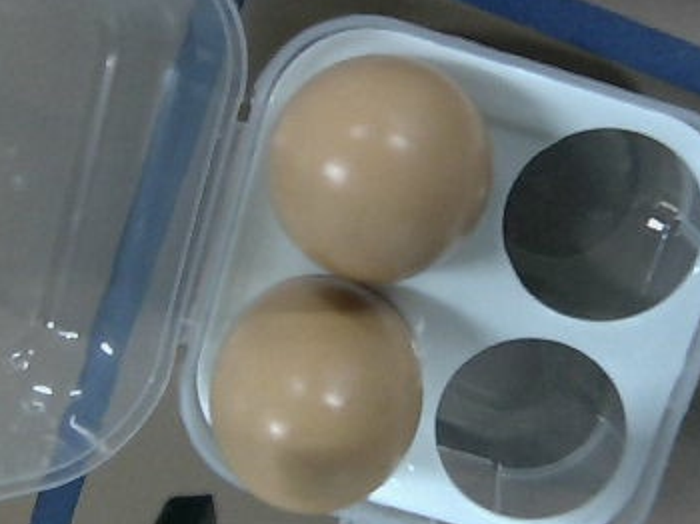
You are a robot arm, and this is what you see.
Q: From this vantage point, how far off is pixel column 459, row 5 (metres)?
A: 0.202m
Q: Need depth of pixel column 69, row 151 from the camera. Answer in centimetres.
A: 21.6cm
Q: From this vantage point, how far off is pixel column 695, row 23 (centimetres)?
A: 19.9cm
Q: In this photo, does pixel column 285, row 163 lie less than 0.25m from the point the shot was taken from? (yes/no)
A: yes
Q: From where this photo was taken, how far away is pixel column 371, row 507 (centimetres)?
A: 19.8cm
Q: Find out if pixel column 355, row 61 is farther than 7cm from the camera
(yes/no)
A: yes
